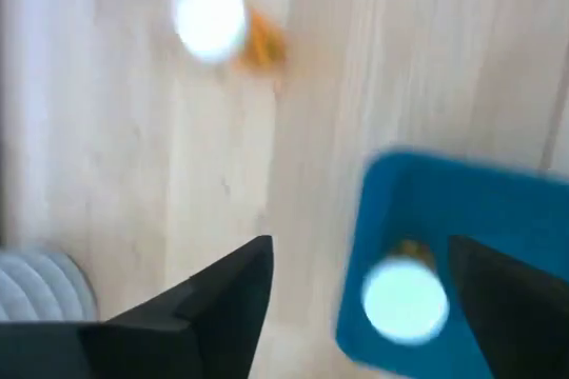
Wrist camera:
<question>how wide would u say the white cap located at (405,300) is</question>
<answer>Just about 4.4 cm.</answer>
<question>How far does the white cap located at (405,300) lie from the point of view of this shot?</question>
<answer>Around 17.9 cm.</answer>
